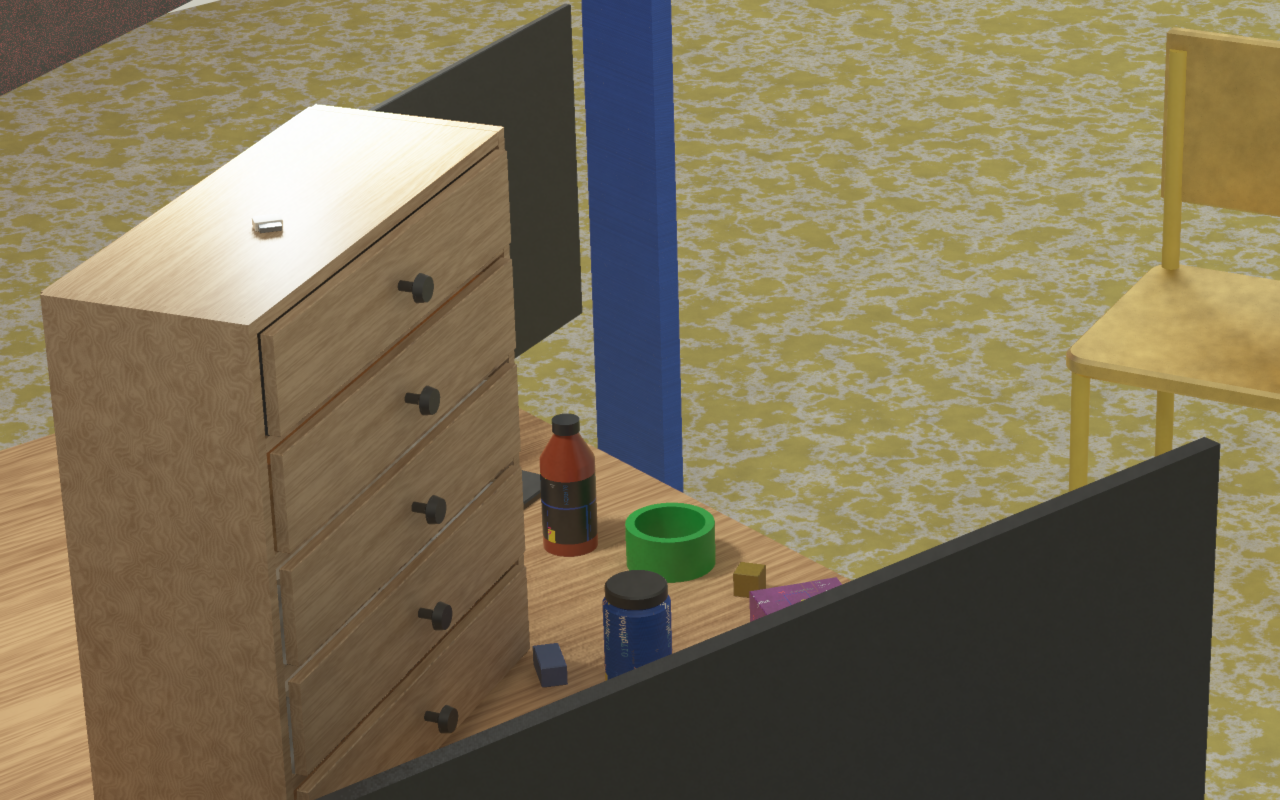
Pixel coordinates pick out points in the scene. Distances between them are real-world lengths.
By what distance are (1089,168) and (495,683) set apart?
3972 millimetres

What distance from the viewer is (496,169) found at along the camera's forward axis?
331.1cm

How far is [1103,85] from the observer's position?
302.78 inches

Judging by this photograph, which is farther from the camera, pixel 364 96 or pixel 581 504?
pixel 364 96

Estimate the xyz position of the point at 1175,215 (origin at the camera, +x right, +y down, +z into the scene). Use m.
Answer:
(0.840, -0.289, 5.481)

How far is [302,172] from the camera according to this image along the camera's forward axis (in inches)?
127.75

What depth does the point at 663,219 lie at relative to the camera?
5.20 meters

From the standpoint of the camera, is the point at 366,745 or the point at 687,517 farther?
the point at 687,517

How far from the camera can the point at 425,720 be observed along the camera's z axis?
3.33m

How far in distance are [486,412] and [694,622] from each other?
39.3cm

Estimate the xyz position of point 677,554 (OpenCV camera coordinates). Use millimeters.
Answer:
(40, 163, 3691)

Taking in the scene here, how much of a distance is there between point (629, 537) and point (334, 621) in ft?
2.13

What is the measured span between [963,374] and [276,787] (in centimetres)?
334.1

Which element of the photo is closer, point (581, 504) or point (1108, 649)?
point (1108, 649)

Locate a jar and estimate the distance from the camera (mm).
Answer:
(635,621), 3418 mm

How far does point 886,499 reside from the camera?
19.167 ft

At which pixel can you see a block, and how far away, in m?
(748,579), 3.658 m

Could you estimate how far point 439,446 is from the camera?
3.28 m

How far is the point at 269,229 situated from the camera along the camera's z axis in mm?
3103
